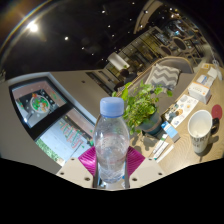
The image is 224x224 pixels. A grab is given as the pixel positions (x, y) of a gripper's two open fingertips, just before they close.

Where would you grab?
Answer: [[166, 138], [176, 128]]

